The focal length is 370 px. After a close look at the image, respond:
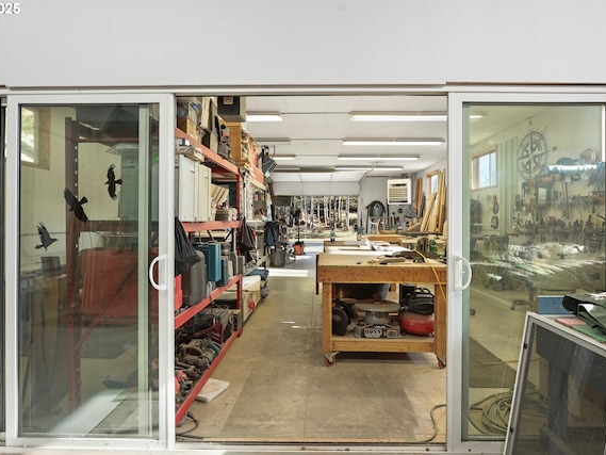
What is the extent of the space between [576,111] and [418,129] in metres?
4.77

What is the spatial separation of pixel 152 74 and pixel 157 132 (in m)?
0.30

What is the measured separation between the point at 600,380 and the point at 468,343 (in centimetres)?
66

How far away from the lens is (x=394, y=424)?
7.92 ft

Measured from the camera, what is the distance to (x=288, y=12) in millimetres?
1964

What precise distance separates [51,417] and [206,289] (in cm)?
119

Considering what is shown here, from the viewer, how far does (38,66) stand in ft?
6.63

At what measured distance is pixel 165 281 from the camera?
2.03 m

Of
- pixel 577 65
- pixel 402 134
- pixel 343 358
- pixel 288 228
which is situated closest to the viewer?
pixel 577 65

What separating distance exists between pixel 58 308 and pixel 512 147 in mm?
2686

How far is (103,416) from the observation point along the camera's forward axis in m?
2.10

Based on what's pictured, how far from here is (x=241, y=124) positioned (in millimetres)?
4242

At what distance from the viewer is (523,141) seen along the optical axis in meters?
2.02

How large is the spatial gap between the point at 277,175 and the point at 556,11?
10884 millimetres

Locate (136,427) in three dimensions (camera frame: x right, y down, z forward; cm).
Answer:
(-93, 112, 209)

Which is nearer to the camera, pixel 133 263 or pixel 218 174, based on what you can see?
pixel 133 263

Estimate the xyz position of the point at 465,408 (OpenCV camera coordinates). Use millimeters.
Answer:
(903, 1001, 2025)

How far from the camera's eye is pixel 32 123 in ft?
6.86

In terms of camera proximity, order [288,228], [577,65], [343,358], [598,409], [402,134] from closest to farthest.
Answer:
[598,409] < [577,65] < [343,358] < [402,134] < [288,228]

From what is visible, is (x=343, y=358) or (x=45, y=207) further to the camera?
(x=343, y=358)

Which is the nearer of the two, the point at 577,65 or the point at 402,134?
the point at 577,65

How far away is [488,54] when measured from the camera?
1.92m

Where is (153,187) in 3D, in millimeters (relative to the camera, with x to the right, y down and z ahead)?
(-814, -222, 2047)
